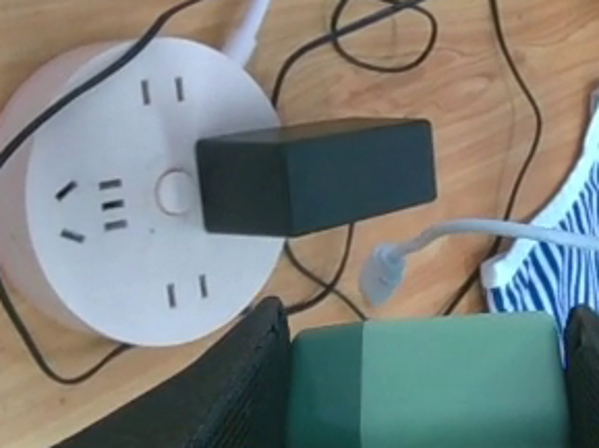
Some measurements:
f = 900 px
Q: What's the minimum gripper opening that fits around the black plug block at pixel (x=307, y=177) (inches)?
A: I'd say 1.3 inches.
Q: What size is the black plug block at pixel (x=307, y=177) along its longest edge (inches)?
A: Best guess, 3.1 inches.
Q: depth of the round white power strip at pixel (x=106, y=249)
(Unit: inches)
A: Close to 10.8 inches.
